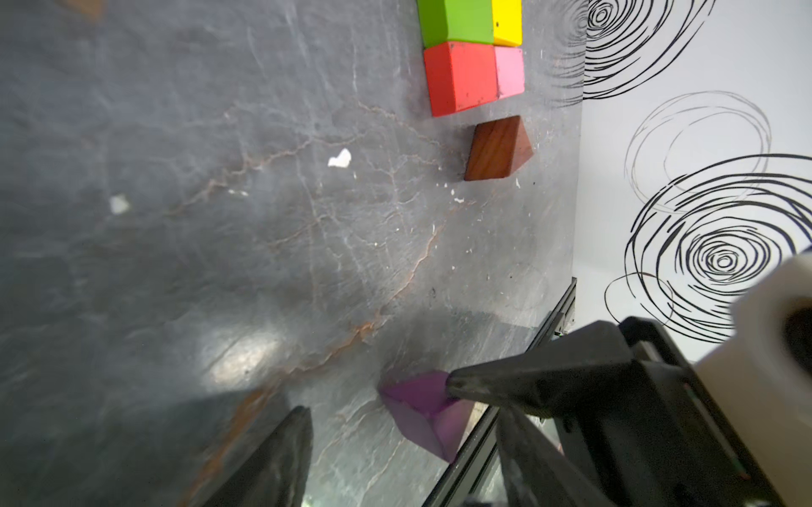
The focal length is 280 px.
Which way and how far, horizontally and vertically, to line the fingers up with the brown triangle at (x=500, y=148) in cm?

right 6.1, then up 6.4

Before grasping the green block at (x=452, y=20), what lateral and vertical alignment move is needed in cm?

right 2.4, then up 12.1

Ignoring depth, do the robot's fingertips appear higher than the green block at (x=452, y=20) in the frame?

no

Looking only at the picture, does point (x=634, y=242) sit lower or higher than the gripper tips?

higher

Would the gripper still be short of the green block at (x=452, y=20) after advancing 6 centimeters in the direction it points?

yes

